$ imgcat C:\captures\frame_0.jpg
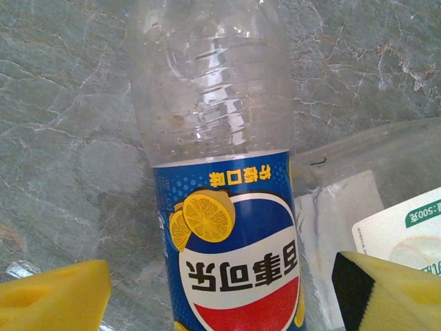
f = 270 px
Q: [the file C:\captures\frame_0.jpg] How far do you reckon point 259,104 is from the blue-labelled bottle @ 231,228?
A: 84 millimeters.
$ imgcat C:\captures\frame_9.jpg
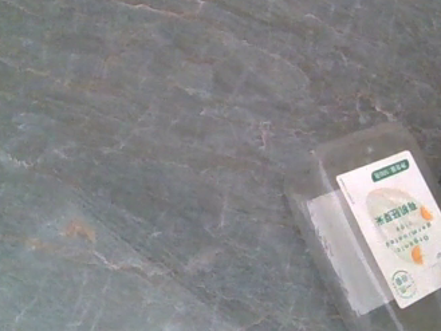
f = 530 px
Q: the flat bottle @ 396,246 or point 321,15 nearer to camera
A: The flat bottle @ 396,246.
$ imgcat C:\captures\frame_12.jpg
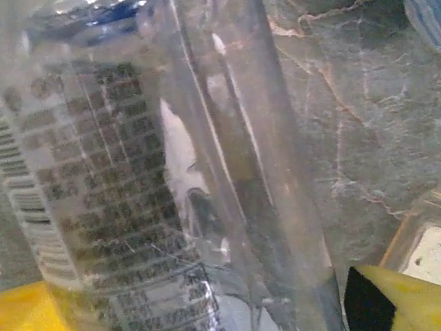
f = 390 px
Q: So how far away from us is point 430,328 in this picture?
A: 65 millimeters.
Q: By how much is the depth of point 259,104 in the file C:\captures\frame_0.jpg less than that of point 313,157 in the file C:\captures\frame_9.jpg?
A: 172 millimeters.
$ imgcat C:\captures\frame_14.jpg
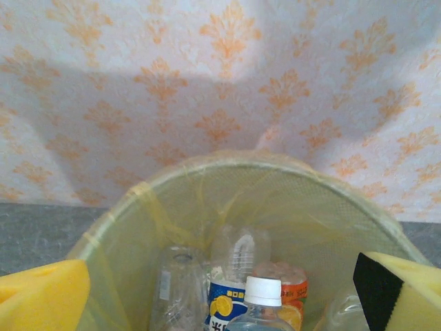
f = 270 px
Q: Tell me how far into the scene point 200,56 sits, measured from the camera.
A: 282 millimeters.
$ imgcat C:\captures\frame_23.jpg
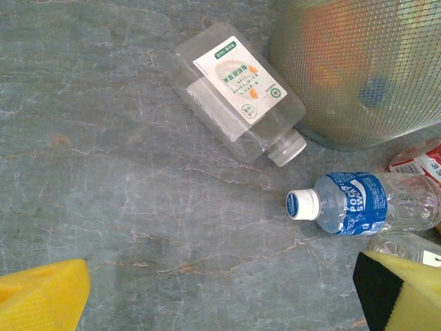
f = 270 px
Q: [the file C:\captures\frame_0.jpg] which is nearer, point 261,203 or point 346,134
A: Point 261,203.
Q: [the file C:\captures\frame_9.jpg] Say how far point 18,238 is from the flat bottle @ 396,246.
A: 220 millimeters.
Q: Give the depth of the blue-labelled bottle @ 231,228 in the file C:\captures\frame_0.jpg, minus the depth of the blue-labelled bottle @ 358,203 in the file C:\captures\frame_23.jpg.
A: -169 millimeters.
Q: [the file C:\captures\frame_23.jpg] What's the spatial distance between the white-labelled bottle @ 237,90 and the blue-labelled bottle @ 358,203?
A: 160 millimeters.
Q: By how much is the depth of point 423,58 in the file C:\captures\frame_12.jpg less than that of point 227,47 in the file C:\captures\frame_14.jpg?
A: 157 millimeters.
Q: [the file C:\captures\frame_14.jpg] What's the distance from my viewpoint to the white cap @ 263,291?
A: 223 millimeters.
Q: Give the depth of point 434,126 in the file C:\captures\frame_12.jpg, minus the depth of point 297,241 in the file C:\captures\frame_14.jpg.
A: -162 millimeters.
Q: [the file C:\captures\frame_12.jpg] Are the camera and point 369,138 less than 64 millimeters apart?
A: No.
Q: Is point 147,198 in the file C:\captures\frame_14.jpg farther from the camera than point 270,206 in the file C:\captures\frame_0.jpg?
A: Yes.
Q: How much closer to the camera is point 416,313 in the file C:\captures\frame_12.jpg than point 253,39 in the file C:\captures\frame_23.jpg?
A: 293 millimeters.
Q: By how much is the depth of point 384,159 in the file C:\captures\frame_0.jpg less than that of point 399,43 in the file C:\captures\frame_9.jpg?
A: 335 millimeters.
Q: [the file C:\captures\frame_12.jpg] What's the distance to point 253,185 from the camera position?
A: 104 millimeters.
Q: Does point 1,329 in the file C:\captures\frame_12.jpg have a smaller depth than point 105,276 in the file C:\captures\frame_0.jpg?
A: Yes.
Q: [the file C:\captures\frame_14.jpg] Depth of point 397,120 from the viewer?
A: 350 millimeters.
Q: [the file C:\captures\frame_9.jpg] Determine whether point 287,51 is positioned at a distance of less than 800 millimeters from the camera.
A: Yes.
